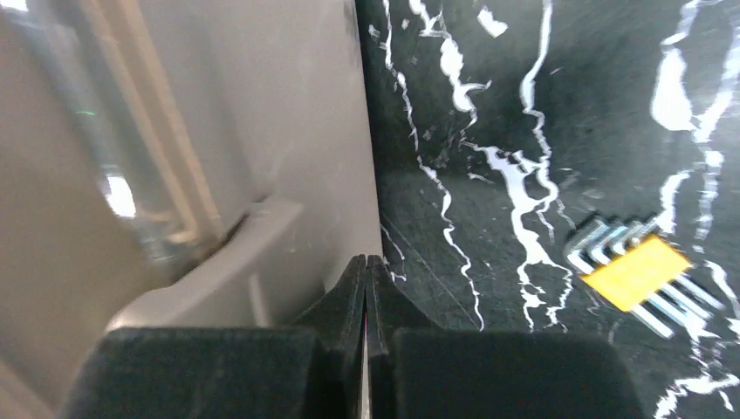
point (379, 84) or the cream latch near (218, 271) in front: the cream latch near (218, 271)
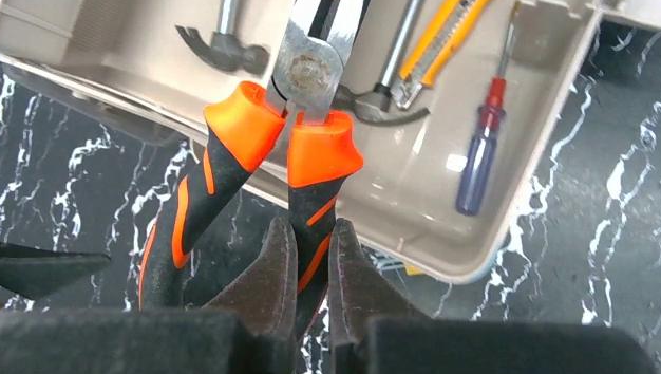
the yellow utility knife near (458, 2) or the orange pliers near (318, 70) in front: the orange pliers
